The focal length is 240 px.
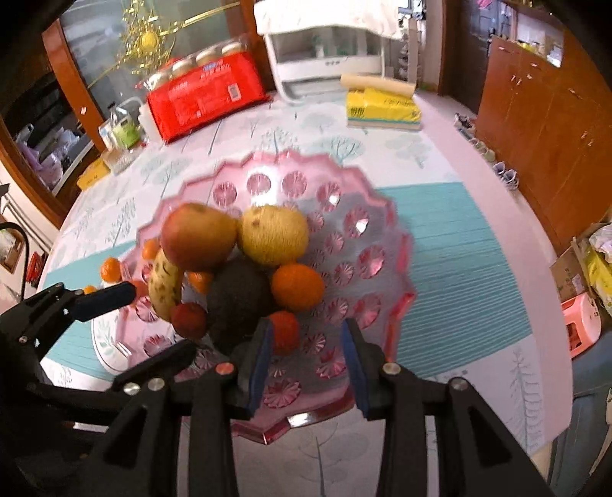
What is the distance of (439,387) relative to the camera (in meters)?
0.07

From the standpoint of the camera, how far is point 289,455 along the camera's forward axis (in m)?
0.15

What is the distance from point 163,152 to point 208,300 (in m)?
0.50

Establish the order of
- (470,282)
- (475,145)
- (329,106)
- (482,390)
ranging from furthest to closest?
(475,145) > (329,106) > (470,282) > (482,390)

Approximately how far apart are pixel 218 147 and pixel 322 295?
37.7 cm

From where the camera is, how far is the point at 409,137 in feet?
1.11

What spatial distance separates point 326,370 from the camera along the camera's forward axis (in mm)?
146

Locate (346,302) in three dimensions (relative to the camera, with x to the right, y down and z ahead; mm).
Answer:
(32, 32, 186)

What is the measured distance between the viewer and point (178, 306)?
0.578 feet

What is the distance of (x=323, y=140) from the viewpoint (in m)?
0.36

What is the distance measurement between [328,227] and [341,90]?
1.370 ft

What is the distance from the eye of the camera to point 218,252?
0.18m

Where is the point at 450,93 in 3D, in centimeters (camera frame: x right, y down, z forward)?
(188.8, -223.6, 201.7)

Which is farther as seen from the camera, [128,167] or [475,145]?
[475,145]

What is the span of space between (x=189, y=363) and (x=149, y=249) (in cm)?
16.6

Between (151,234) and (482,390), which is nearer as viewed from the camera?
(482,390)

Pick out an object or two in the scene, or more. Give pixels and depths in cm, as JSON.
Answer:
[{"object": "red packet", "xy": [203, 96], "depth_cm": 41.4}, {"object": "tabletop", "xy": [451, 245], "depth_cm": 22.7}, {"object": "yellow tissue pack", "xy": [383, 109], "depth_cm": 32.5}, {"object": "white cabinet", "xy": [329, 65], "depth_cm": 35.6}]

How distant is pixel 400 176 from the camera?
0.29 meters
